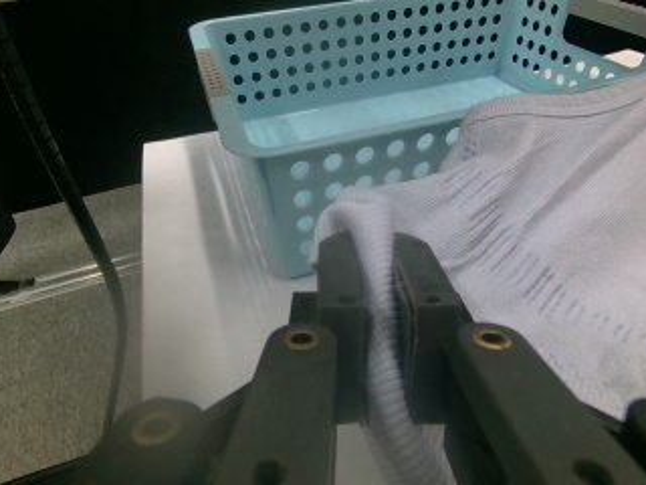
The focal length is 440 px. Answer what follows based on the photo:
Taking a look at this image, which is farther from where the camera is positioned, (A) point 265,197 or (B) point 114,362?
(B) point 114,362

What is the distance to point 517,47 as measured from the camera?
0.392 m

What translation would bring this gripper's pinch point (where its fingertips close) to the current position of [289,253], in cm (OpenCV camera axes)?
(-2.8, -0.1, 11.2)

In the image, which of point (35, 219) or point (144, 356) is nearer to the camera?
point (144, 356)

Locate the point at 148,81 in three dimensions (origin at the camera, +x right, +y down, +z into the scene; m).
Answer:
(-0.499, -0.460, 1.259)

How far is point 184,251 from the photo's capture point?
265 millimetres

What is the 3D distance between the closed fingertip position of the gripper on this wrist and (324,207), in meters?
0.101

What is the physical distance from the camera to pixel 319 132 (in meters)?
0.368

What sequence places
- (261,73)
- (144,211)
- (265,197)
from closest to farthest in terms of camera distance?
(265,197), (144,211), (261,73)

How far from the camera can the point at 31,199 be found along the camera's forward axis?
142.2 centimetres

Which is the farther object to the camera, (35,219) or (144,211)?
(35,219)

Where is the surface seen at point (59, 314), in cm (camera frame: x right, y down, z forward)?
(-74.1, 20.2, 124.1)

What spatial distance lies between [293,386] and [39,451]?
3.789ft

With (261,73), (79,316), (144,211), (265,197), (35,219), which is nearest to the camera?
(265,197)

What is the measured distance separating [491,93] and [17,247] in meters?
1.620

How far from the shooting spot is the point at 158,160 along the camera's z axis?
0.348m

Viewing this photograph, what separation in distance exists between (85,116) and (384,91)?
1.156 metres

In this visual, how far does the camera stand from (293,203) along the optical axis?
203 mm

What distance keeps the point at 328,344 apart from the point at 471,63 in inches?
16.14

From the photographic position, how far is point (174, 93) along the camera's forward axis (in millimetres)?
1306

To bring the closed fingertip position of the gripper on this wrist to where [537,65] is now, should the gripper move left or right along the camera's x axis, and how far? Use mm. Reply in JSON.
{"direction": "right", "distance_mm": 179}

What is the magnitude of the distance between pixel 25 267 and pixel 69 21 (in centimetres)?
77.1

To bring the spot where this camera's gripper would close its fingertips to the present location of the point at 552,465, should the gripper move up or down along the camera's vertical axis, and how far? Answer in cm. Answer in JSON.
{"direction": "down", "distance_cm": 1.8}

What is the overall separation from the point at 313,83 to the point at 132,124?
43.68 inches

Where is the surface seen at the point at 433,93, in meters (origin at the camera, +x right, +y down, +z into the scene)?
(0.101, -0.136, 0.399)

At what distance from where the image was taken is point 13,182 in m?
1.372

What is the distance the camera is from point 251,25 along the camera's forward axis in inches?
13.58
